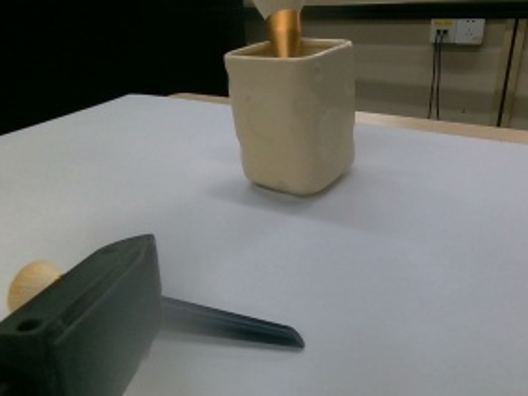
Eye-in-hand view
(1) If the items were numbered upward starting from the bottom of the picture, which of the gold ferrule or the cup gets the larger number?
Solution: the gold ferrule
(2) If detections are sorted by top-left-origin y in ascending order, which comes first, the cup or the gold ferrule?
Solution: the gold ferrule
